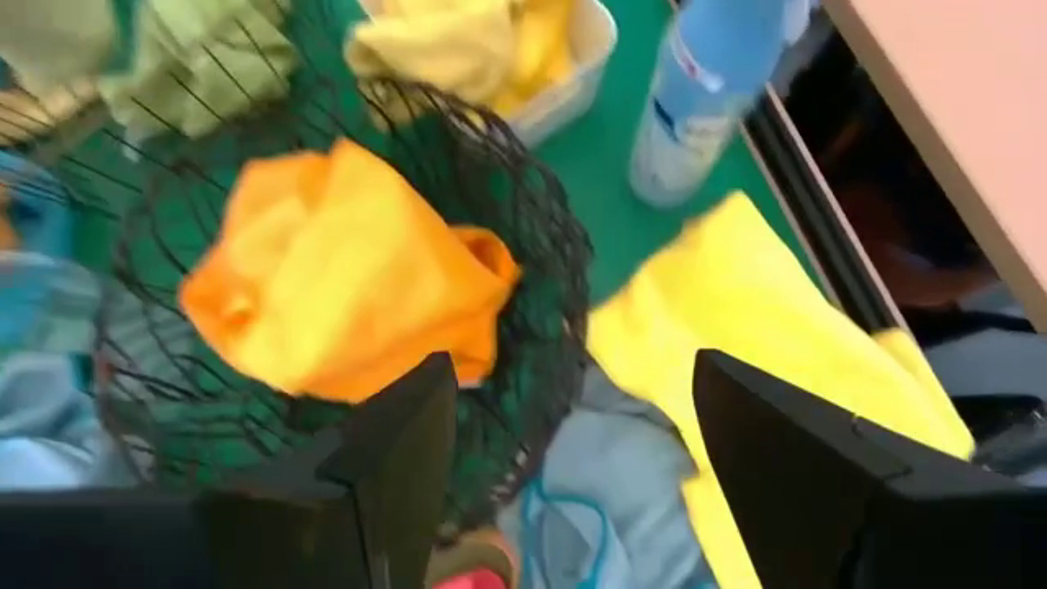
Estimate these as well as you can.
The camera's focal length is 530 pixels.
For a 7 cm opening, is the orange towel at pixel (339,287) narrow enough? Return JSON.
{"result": false}
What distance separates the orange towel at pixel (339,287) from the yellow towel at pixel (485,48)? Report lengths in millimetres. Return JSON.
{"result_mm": 195}
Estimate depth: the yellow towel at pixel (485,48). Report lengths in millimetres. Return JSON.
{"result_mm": 366}
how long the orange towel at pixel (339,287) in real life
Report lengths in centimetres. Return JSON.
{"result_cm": 21.5}
